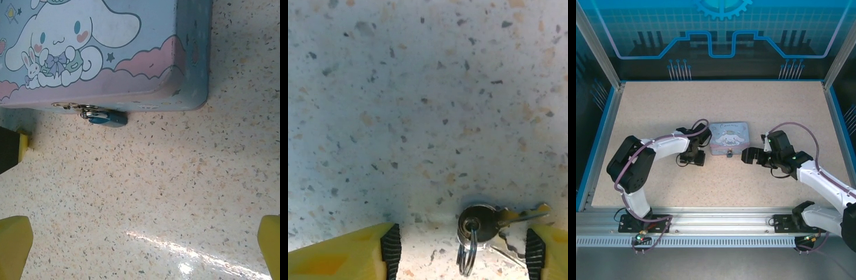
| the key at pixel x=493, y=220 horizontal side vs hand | Right |
